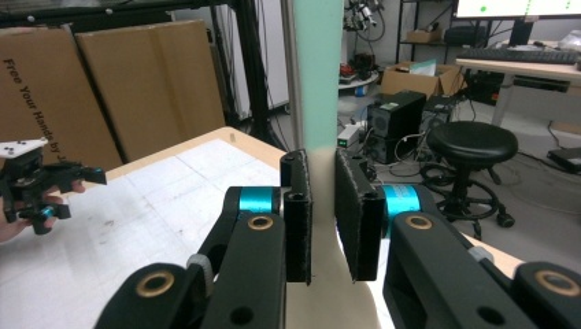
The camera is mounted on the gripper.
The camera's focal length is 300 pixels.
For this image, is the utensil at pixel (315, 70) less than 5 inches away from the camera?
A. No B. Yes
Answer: B
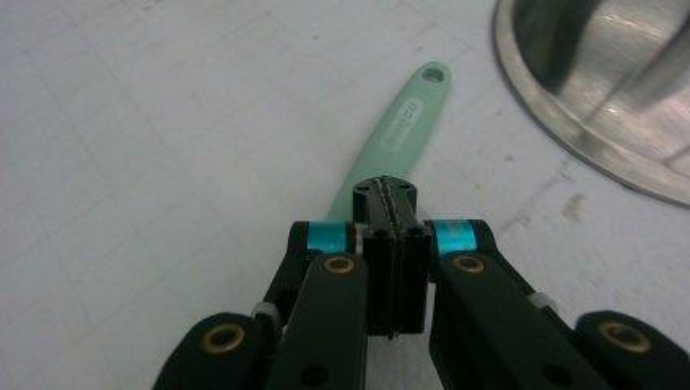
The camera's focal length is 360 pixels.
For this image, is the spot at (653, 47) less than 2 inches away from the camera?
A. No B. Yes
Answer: A
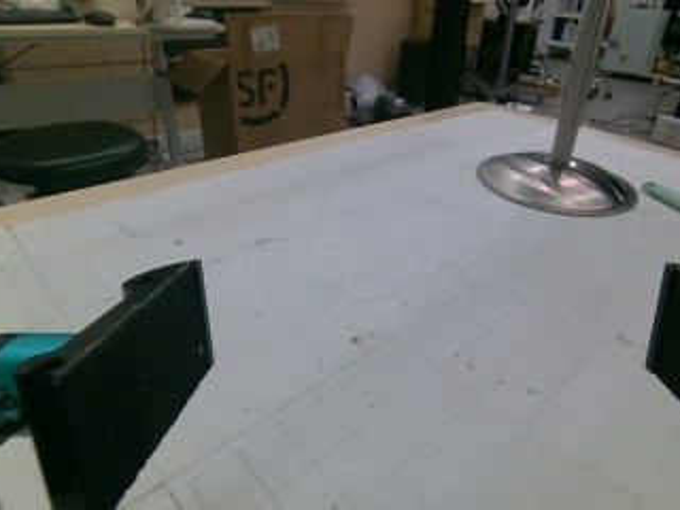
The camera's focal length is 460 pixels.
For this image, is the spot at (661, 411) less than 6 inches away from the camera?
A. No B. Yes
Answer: A
